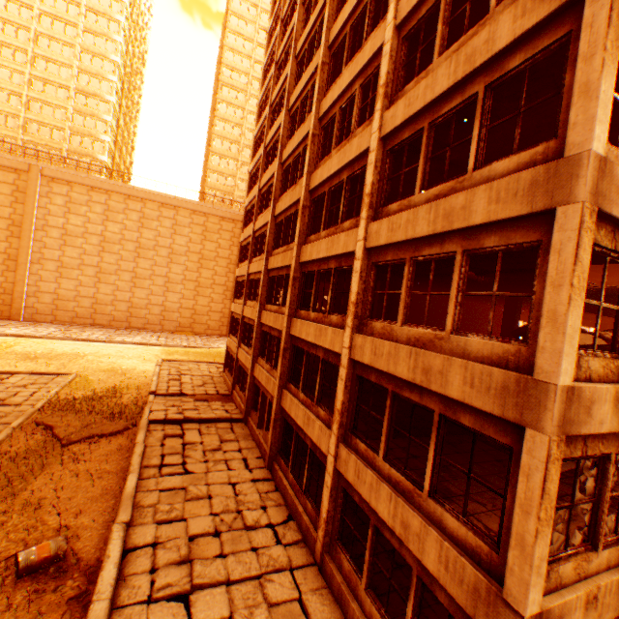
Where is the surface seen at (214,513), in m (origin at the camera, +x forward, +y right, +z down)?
(9.92, -3.05, 6.53)

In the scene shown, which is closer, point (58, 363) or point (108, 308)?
point (58, 363)

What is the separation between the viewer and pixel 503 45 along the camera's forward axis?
523cm

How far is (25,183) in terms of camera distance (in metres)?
36.3

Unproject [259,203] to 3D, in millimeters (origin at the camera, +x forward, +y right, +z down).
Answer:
(22078, -3553, -7555)

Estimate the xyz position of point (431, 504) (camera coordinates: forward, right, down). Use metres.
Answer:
(5.60, 2.21, 3.53)

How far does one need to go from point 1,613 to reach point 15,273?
140ft

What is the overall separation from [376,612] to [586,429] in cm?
580

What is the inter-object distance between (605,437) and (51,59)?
6767 centimetres

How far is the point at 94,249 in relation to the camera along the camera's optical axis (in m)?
39.3

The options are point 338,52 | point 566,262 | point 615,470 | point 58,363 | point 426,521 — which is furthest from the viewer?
point 58,363

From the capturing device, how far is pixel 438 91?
21.4 feet

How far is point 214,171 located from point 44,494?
52589 mm

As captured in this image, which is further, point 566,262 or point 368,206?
point 368,206

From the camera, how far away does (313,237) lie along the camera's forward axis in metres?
12.2

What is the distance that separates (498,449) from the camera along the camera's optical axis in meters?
9.66

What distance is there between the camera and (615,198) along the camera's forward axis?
165 inches

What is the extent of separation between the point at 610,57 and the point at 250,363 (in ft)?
55.6

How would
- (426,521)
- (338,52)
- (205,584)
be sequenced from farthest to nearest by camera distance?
(338,52) > (205,584) > (426,521)

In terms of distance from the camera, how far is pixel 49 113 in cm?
4409

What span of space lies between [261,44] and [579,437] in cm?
7122

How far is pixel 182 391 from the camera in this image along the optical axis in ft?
70.9

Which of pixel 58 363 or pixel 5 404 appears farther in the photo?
pixel 58 363
